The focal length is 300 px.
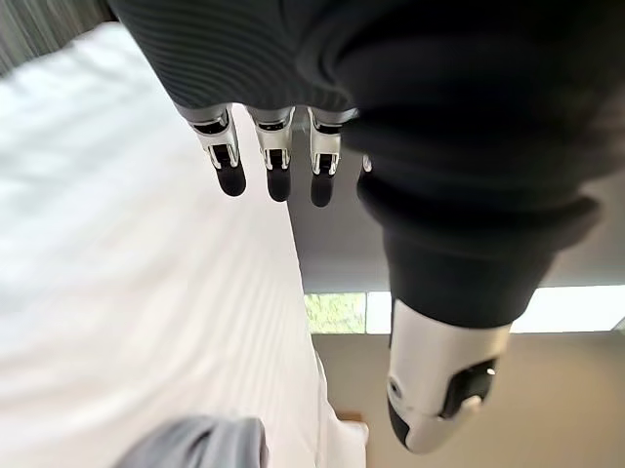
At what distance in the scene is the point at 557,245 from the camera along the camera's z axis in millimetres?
52

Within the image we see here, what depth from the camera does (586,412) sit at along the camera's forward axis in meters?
1.469

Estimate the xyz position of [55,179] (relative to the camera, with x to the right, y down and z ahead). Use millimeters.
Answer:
(-177, -48, 206)

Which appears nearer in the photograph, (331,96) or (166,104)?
(331,96)

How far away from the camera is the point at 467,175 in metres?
0.046

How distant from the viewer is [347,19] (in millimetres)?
45

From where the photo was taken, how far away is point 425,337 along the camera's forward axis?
2.55 inches

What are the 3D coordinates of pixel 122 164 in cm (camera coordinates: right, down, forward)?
(-15.3, -6.8, 23.9)

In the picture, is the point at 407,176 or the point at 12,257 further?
the point at 12,257

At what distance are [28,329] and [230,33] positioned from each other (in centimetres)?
15.5

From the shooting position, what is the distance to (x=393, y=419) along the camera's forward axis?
8.6cm

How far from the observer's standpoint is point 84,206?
0.195 m

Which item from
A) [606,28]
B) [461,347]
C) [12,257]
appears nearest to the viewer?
[606,28]

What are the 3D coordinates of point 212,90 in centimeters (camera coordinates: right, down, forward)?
(-2.7, -4.2, 7.9)

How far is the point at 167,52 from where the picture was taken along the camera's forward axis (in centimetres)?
6.7

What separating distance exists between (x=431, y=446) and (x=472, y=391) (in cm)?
2.3

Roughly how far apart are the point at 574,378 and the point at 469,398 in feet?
6.957

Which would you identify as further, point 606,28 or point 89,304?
point 89,304

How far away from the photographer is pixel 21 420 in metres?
0.120

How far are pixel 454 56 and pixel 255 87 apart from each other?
0.050 metres

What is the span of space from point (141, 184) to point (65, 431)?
16.3cm

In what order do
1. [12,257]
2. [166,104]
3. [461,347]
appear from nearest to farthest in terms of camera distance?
[461,347]
[12,257]
[166,104]

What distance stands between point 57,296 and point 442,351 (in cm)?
17.5
